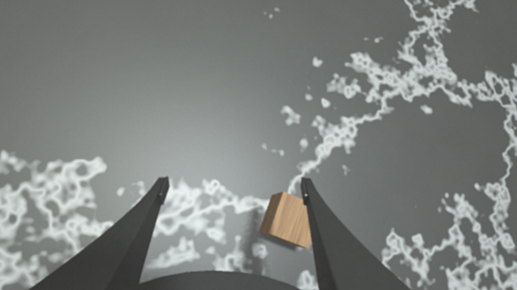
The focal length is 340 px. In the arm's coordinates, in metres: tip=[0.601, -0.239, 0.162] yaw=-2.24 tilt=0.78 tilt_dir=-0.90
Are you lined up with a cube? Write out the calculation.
Cube: pixel (287, 220)
Where the gripper would land if it went straight down: (215, 194)
Gap right in the picture ≈ 0.047 m
Gap up in the picture ≈ -0.019 m
Picture right, in the arm's axes = (cos(yaw), sin(yaw)) = (cos(-2.24), sin(-2.24)) = (-0.620, -0.784)
Picture up, in the arm's axes = (-sin(yaw), cos(yaw)) = (0.784, -0.620)
Move = gap right × picture right + gap up × picture up = 0.047 × (-0.620, -0.784) + (-0.019) × (0.784, -0.620) = (-0.044, -0.025) m
Goal = tip + move = (0.601, -0.239) + (-0.044, -0.025) = (0.557, -0.264) m
Distance to move = √((-0.044)² + (-0.025)²) = 0.051 m
Lined up (within 0.02 m)? 0.051 ≥ 0.02, so no
